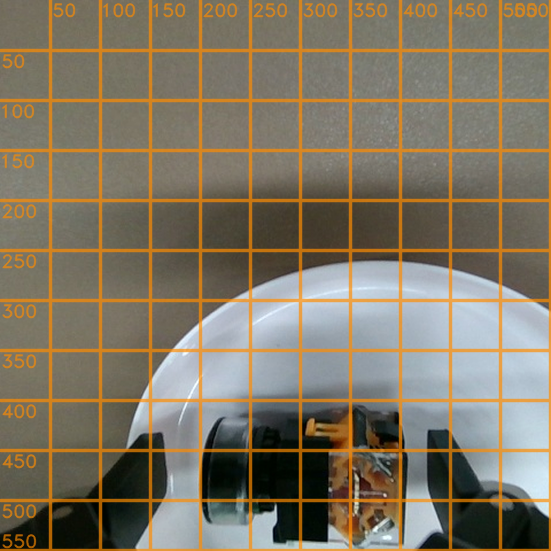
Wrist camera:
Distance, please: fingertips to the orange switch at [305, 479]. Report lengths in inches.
0.9 inches
